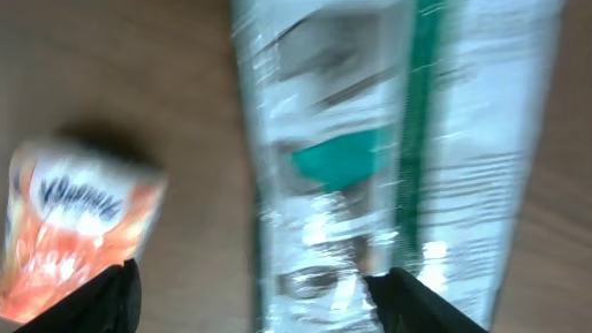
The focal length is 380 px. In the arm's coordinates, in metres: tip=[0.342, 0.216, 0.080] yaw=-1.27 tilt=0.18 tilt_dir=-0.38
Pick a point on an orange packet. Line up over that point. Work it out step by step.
Orange packet: at (85, 197)
Where the gripper would land: (232, 177)
Gap right in the image: about -0.057 m
Gap up in the image: about 0.003 m
Image right, in the arm's axes = (cos(yaw), sin(yaw)) = (cos(-1.27), sin(-1.27)) = (0.296, -0.955)
Image up, in the arm's axes = (-sin(yaw), cos(yaw)) = (0.955, 0.296)
Move = gap right * image right + gap up * image up = -0.057 * (0.296, -0.955) + 0.003 * (0.955, 0.296) = (-0.014, 0.055) m
Target = tip + move = (0.342, 0.216) + (-0.014, 0.055) = (0.328, 0.271) m
Distance to move = sqrt((-0.014)^2 + 0.055^2) = 0.057 m
Lined up already (within 0.02 m)? 0.057 >= 0.02, so no
